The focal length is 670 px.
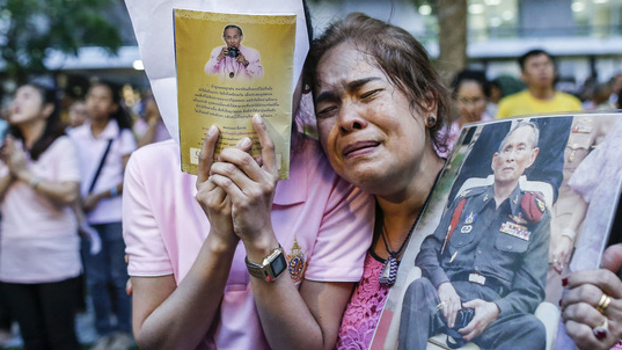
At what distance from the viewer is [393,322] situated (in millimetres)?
1490

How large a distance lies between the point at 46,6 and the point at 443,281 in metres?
20.1

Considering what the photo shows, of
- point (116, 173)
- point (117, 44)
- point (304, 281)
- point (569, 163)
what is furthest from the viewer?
point (117, 44)

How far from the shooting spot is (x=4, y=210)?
4.22 m

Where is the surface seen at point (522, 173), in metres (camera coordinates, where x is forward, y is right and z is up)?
(1.39, 0.44, 0.00)

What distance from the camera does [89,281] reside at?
19.7 feet

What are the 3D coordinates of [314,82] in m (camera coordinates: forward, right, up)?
(1.68, 0.01, 0.23)

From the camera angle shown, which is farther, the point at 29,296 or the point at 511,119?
the point at 29,296

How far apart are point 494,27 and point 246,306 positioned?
28.1 m

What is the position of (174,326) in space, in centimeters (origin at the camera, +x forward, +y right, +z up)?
(157, -31, -35)

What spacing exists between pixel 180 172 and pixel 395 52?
0.62 m

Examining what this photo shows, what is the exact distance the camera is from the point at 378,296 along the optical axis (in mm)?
1665

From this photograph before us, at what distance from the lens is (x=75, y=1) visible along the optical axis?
19.2 m

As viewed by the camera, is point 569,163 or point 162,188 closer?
point 569,163

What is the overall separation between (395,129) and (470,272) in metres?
0.39

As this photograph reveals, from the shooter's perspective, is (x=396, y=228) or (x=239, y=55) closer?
(x=239, y=55)

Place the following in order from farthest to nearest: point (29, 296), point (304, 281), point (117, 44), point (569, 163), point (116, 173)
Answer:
point (117, 44) > point (116, 173) > point (29, 296) > point (304, 281) > point (569, 163)

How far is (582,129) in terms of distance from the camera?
4.38ft

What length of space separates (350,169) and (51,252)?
300 cm

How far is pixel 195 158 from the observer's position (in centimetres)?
147

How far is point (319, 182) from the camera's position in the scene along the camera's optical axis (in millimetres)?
1704

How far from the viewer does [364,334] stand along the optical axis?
1626 mm

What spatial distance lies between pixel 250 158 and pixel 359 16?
60cm
